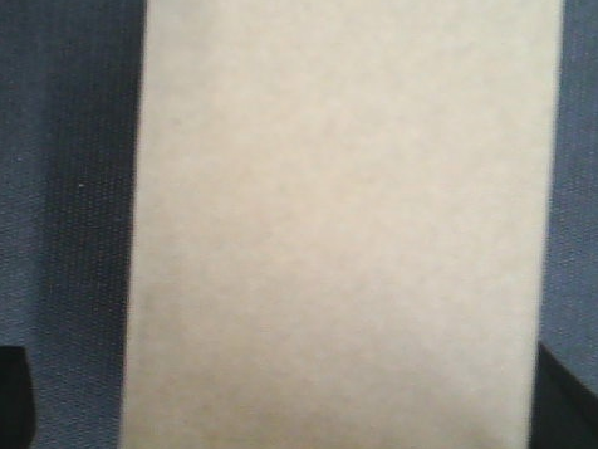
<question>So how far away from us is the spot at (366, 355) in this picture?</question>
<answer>About 3.0 in from the camera.</answer>
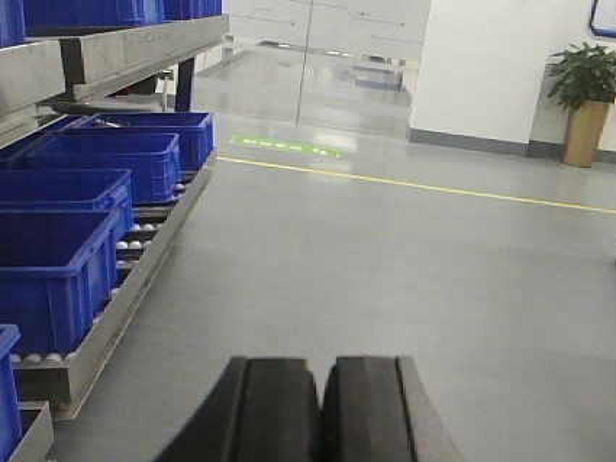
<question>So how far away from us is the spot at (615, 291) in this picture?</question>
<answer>About 114.4 in from the camera.</answer>
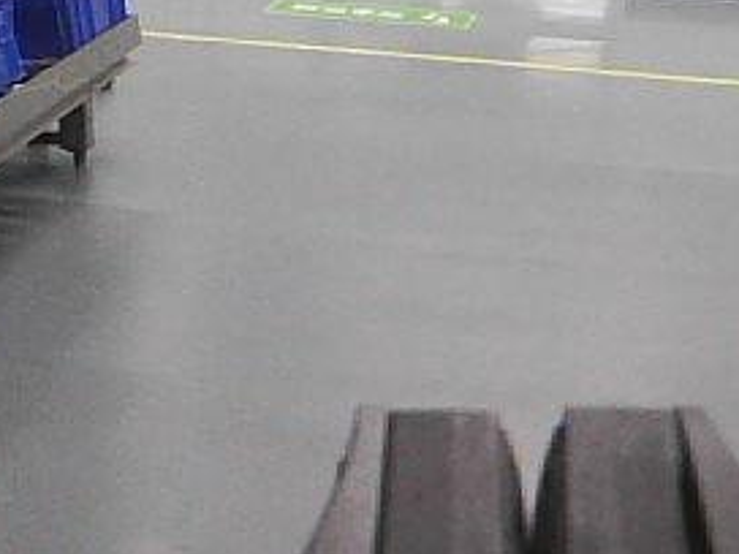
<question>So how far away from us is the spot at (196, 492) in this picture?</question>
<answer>About 72.8 in from the camera.</answer>
